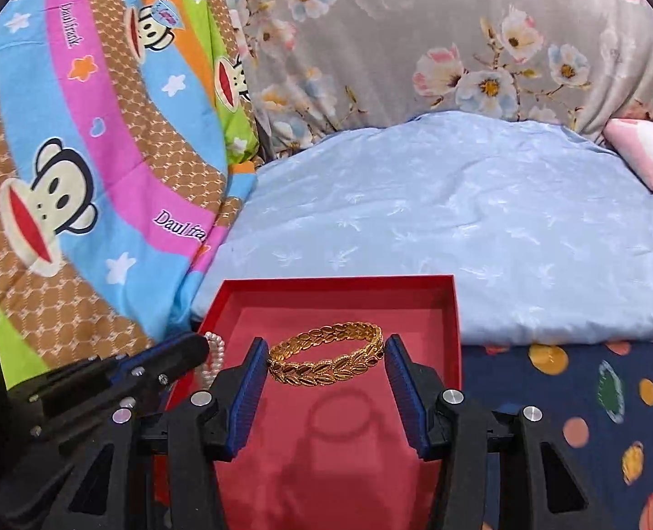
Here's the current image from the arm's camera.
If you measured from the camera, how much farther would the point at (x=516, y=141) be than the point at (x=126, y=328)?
11.8 inches
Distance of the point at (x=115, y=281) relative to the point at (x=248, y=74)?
29.6 inches
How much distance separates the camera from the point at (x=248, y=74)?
28.9 inches
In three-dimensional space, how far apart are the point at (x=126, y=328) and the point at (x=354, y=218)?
15.4 inches
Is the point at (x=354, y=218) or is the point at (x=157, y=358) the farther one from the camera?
the point at (x=354, y=218)
